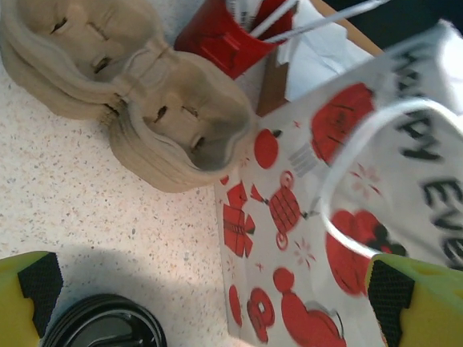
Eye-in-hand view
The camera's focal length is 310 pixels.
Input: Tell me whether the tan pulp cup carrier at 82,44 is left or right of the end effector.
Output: left
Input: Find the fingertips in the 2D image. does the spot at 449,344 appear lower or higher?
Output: lower
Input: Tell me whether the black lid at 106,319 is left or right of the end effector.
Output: left
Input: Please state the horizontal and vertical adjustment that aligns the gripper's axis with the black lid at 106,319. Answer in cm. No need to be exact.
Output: left: 8 centimetres; down: 16 centimetres
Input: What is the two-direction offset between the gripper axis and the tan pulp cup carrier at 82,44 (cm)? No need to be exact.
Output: left: 11 centimetres; up: 4 centimetres
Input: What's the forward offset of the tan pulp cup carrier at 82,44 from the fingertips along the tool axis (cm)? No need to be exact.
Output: roughly 21 centimetres
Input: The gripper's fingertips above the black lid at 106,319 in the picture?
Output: yes
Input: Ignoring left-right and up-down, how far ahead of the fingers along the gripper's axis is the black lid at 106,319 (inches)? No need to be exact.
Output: roughly 4 inches
